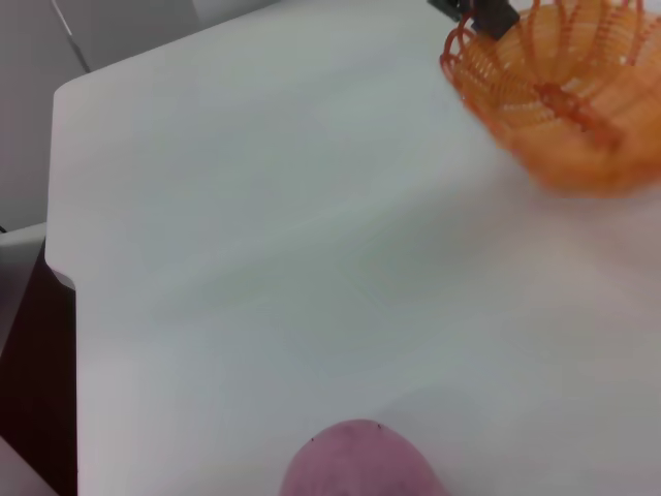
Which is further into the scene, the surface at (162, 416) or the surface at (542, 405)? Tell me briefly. That's the surface at (162, 416).
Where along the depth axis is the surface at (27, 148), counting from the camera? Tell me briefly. About 97.2 cm from the camera.
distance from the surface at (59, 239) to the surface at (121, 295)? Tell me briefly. I'd say 11.5 cm.
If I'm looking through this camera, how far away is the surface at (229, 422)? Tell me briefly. I'd estimate 31.3 cm.
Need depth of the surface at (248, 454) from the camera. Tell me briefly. Roughly 29.6 cm.
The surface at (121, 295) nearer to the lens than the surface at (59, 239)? Yes
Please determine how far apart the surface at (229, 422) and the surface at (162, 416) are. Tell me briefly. About 4.0 cm, straight-line.
